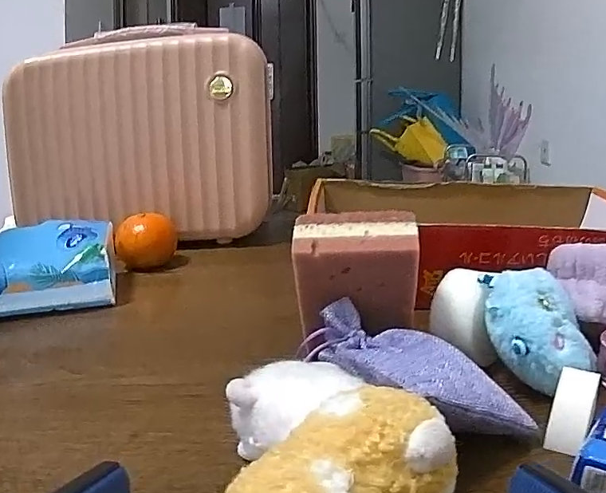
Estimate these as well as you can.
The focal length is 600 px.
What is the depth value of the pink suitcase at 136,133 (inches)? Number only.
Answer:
24.4
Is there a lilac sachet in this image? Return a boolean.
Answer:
True
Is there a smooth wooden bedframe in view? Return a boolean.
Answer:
False
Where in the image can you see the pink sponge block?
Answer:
354,270
